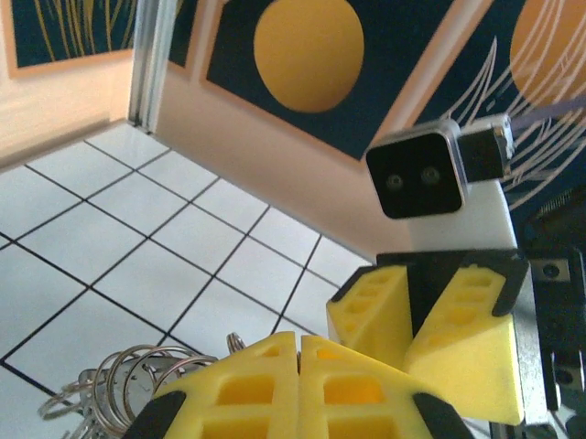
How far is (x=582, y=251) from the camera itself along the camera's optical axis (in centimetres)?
19.4

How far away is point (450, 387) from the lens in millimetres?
108

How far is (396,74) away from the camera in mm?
534

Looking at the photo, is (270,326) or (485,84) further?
(485,84)

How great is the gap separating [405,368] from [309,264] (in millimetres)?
442

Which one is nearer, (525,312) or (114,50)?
(525,312)

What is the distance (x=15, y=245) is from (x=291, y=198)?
43.7 cm

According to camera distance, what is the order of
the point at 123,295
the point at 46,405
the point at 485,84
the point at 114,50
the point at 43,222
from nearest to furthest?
the point at 46,405, the point at 123,295, the point at 43,222, the point at 485,84, the point at 114,50

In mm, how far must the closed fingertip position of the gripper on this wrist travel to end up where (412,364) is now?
39

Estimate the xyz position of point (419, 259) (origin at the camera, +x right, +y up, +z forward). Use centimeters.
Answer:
(6.5, -1.9, 18.2)

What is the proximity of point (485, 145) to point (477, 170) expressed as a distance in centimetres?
1.1

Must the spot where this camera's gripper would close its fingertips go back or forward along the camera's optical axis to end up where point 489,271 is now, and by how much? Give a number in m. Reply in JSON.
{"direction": "forward", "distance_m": 0.049}

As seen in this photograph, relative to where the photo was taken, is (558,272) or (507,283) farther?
(558,272)

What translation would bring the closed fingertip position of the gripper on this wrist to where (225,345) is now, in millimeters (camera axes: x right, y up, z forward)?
(-74, -104, 309)

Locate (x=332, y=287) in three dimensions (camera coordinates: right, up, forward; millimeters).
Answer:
(61, -97, 533)

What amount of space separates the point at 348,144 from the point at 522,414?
0.54 metres

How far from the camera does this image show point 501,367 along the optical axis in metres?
0.11

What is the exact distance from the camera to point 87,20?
49.6 centimetres

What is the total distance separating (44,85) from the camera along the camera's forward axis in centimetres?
48.5

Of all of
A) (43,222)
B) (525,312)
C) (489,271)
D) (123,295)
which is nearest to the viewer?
(525,312)

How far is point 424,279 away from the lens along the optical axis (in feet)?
0.58

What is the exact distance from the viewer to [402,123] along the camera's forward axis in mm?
566

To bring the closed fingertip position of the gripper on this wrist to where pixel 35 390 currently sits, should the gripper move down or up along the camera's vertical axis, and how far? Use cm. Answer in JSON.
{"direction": "down", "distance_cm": 11.0}

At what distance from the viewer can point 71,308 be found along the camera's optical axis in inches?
14.44

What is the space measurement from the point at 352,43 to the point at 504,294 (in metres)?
0.50

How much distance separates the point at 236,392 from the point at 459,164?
13.9 cm

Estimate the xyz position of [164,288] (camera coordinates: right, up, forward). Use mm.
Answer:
(-149, -79, 425)
